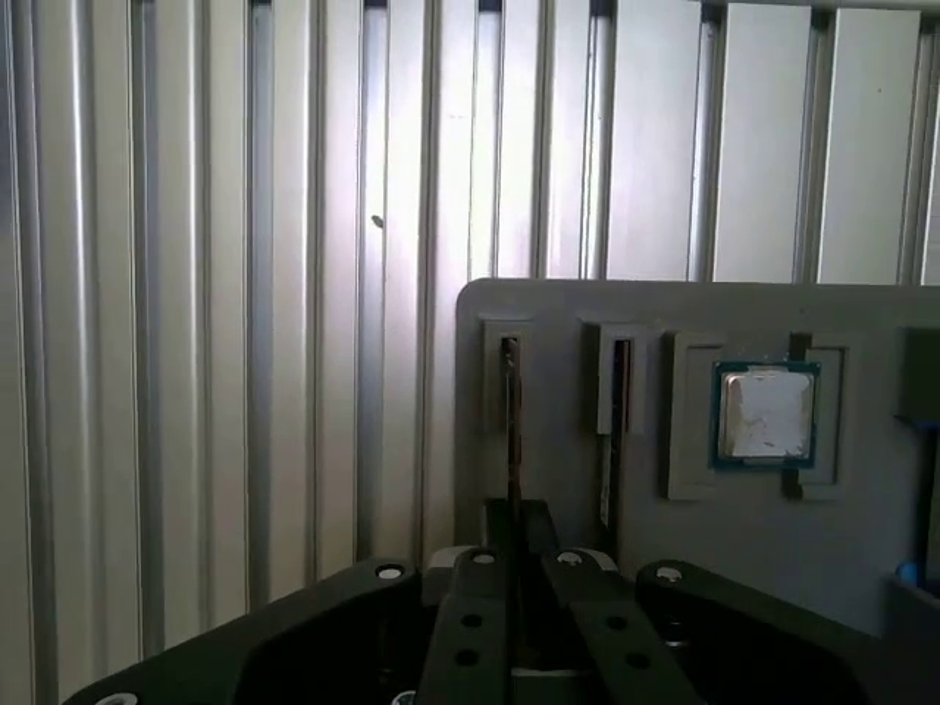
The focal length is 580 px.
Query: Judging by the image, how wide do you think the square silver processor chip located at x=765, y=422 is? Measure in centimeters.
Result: 3.2 cm
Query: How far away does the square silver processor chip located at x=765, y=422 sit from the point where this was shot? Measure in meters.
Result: Approximately 0.193 m.
